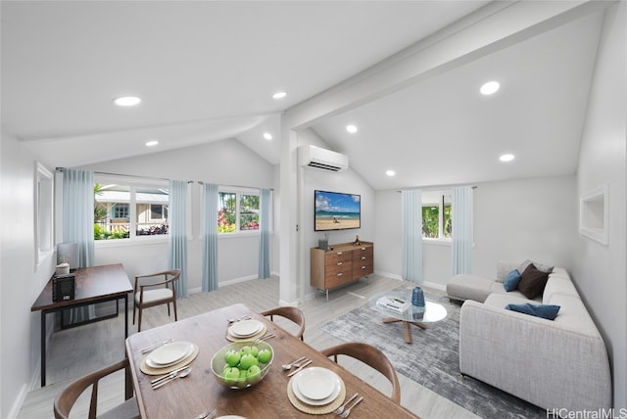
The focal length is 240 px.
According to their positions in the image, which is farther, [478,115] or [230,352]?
[478,115]

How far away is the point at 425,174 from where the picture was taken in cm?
437

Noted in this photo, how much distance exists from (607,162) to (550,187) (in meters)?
2.60

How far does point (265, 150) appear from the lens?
495 cm

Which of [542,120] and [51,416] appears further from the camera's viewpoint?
[542,120]

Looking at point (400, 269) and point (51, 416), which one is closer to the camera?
point (51, 416)

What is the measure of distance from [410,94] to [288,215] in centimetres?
223

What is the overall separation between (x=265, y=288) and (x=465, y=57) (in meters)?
4.38

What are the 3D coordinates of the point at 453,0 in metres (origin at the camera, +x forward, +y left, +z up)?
(1.59, -0.92, 1.37)

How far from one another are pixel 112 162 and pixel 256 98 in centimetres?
257

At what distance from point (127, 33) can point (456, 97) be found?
3017 mm

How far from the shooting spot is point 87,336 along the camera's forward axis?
112 inches

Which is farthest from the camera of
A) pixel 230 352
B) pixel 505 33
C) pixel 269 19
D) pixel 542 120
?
pixel 542 120

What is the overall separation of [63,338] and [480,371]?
172 inches

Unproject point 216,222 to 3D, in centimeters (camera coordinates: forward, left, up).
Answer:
(452, 182, -25)

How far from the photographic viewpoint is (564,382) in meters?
1.67

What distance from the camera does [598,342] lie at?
1.56 m

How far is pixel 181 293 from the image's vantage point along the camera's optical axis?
4.06 meters

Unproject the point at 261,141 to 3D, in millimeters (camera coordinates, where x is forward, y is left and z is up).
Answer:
(4695, 1015, 1319)

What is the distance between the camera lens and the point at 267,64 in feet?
6.13

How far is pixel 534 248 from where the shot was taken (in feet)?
12.3

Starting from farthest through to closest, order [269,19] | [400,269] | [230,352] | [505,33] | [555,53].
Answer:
[400,269] → [555,53] → [505,33] → [269,19] → [230,352]

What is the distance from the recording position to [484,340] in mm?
1998
